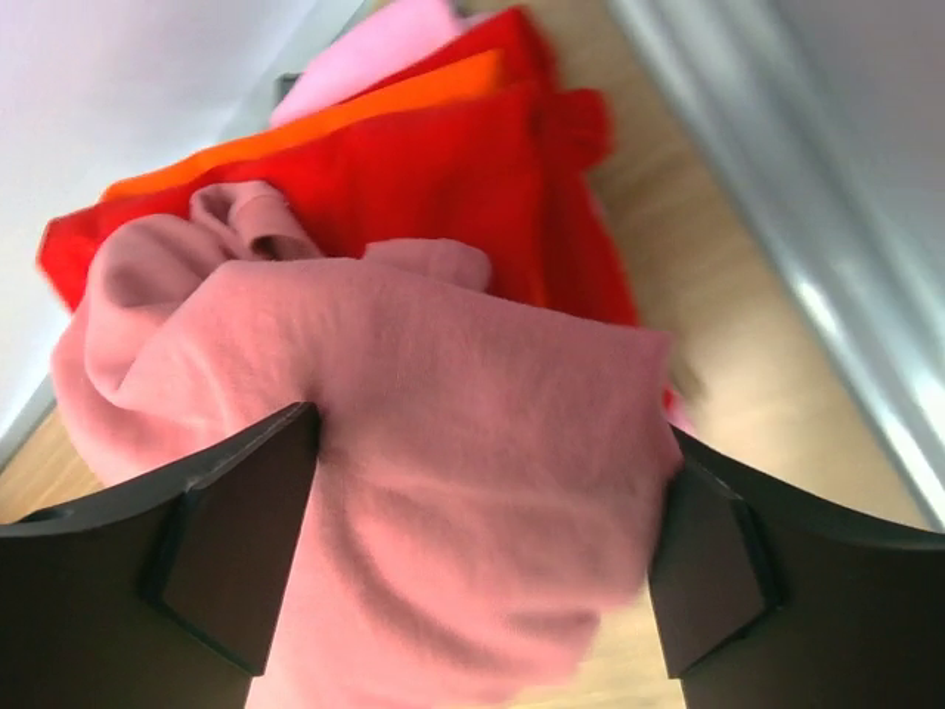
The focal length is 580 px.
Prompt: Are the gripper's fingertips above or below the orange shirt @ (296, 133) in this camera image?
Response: below

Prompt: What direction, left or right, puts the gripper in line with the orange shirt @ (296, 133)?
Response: left

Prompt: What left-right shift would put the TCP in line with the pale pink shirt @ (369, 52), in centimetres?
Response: left: 4.4

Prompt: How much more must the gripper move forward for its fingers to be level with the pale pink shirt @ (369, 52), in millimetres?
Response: 179

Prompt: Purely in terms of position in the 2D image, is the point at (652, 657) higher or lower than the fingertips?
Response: lower

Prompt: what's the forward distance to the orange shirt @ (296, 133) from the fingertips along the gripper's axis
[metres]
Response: 0.144

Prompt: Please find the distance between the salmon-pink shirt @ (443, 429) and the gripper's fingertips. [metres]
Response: 0.022

